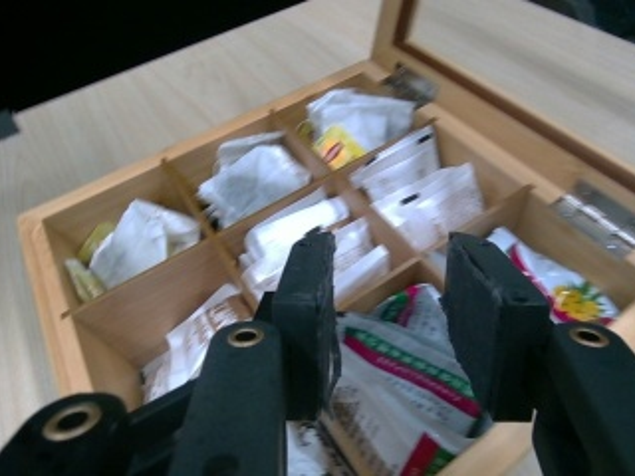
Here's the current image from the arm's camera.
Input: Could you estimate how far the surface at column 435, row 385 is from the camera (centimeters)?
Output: 15.7 cm
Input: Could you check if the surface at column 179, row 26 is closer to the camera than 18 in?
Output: No
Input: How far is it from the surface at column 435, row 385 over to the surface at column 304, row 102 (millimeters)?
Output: 189 mm
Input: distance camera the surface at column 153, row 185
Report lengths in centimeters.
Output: 25.3 cm
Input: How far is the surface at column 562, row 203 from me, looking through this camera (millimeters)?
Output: 195 mm
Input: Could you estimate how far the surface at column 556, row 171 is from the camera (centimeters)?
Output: 20.0 cm
